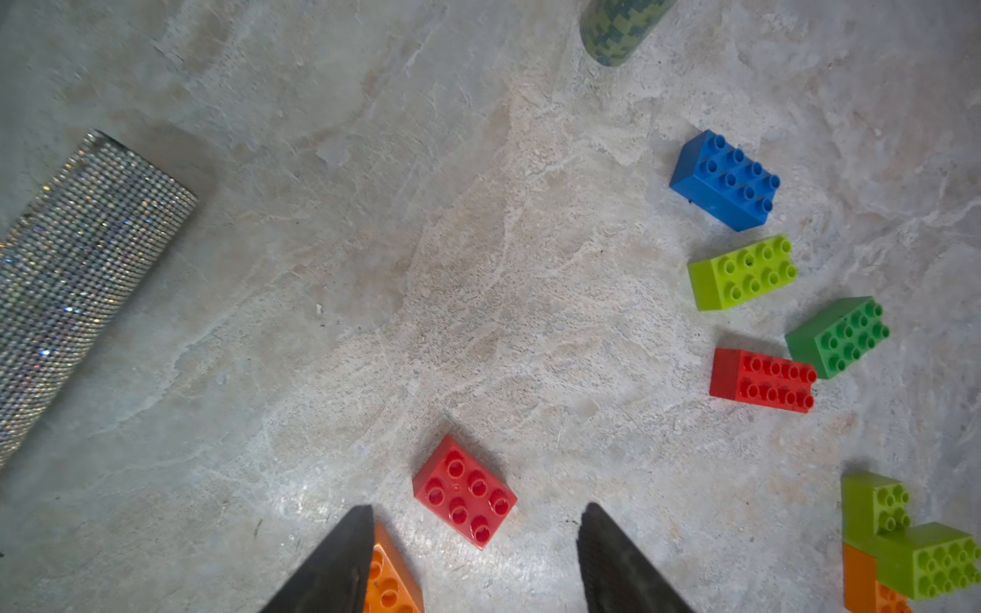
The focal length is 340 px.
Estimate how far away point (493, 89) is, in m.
0.20
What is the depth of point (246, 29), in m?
0.17
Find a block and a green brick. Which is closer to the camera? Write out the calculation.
Block: at (458, 488), depth ≈ 17.5 cm
Green brick: at (741, 275), depth ≈ 21.8 cm
Comparison: 17.5 < 21.8
Closer: block
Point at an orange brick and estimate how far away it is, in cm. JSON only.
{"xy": [393, 590], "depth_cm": 16.8}
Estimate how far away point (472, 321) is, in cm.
19.7
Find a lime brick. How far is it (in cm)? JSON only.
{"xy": [873, 494], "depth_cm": 24.0}
